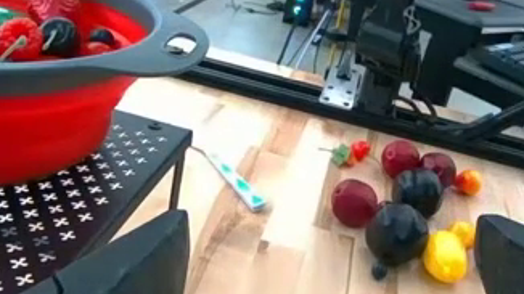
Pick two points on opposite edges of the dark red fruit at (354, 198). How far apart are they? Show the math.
True size ≈ 4.6 cm
Opposite edges: (346, 225), (360, 183)
Size in pixels = √((360 - 346)² + (225 - 183)²) = 44 px
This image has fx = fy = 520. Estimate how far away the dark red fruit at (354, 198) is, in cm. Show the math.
Distance from the camera = focal length × true size / size in pixels = 520 × 4.6 / 44 = 54.4 cm
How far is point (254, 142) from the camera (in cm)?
62.7
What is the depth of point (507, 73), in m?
0.891
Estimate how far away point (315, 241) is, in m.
0.499
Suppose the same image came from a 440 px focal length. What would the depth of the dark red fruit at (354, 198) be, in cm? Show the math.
Distance from the camera = focal length × true size / size in pixels = 440 × 4.6 / 44 = 46.0 cm
